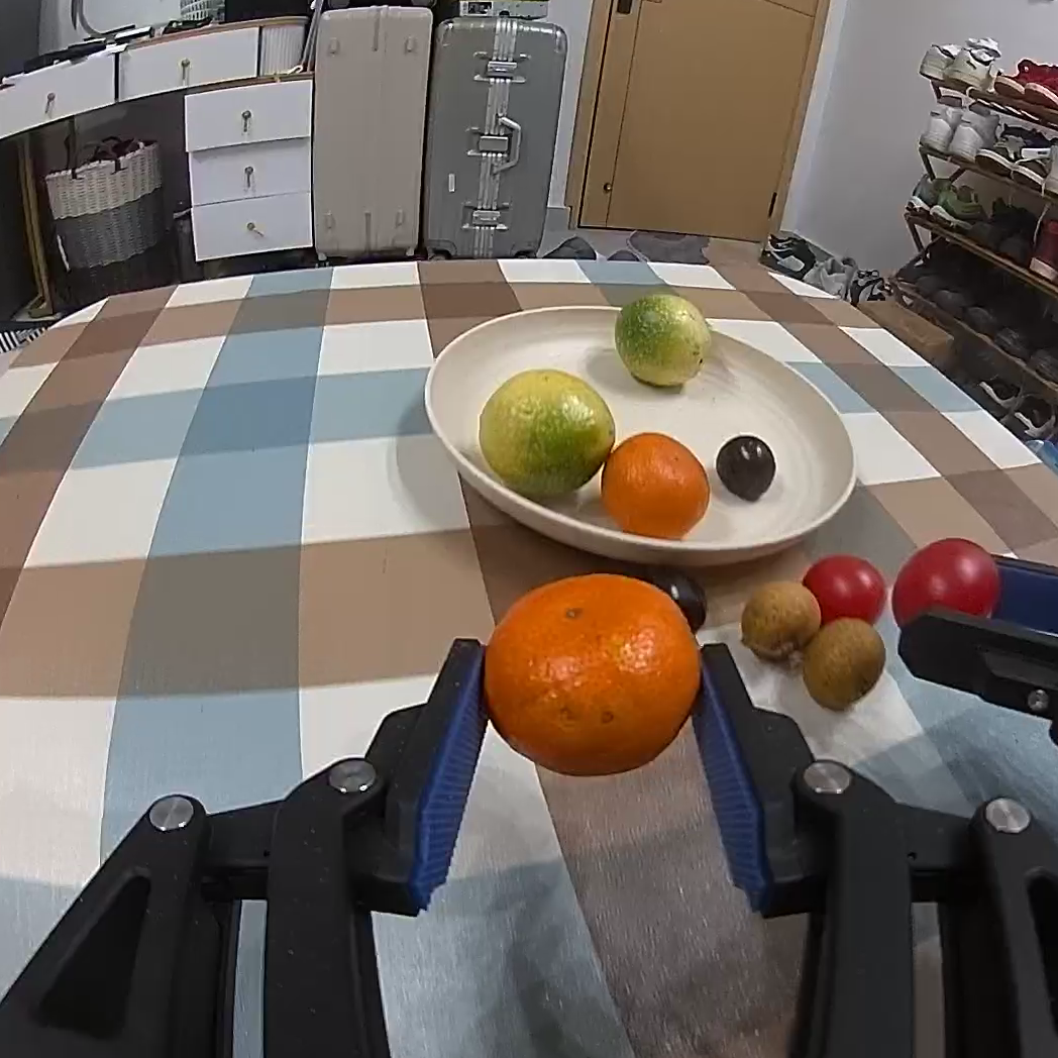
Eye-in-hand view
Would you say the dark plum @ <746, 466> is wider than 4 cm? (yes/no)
No.

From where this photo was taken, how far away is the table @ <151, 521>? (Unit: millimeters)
About 209 mm.

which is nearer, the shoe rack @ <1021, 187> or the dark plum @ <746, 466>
The dark plum.

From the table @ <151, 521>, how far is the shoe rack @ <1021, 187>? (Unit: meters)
About 1.69 m.

